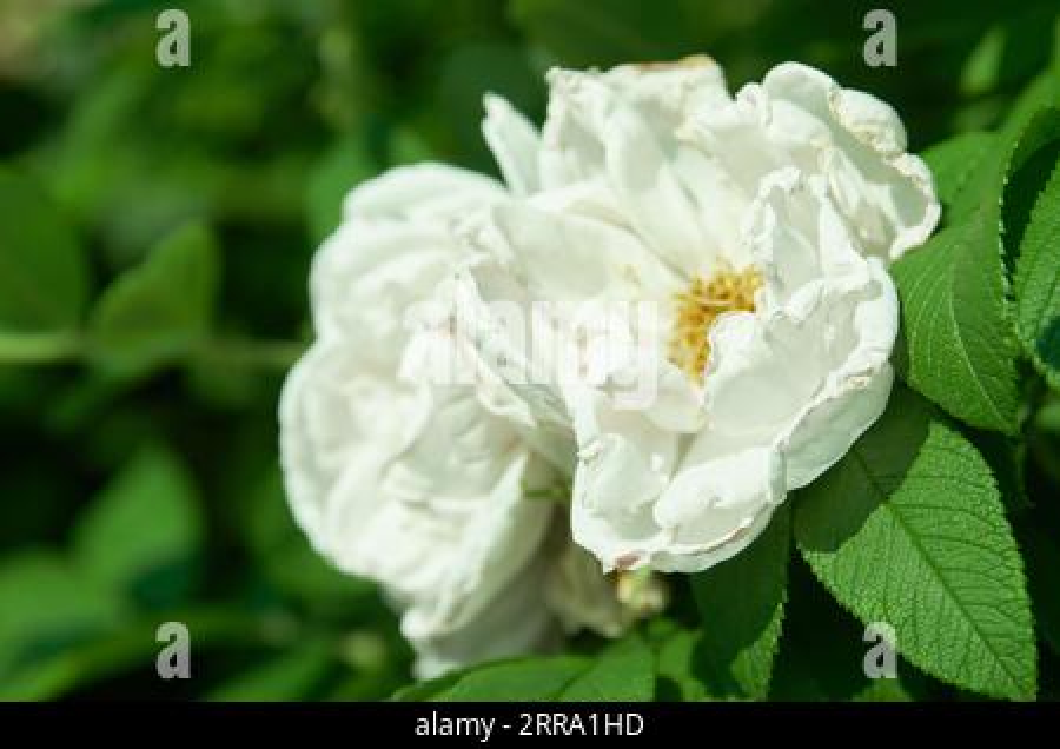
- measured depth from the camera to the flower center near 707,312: 33.4 cm
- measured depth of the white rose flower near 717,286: 33.6 cm
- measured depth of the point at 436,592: 34.7 cm
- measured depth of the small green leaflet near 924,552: 29.9 cm
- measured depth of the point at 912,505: 30.1 cm
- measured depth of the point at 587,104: 32.9 cm
